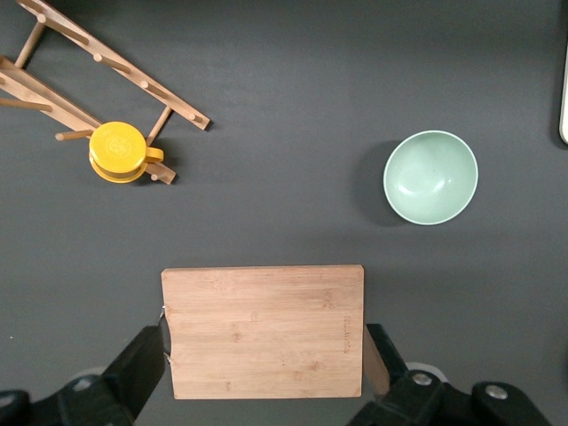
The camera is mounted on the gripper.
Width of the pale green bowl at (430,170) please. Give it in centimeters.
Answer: 13
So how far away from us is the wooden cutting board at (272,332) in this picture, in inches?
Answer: 23
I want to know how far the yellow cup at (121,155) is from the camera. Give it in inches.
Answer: 17
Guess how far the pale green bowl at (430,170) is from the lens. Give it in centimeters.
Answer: 52
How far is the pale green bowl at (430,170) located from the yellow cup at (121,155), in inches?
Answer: 17
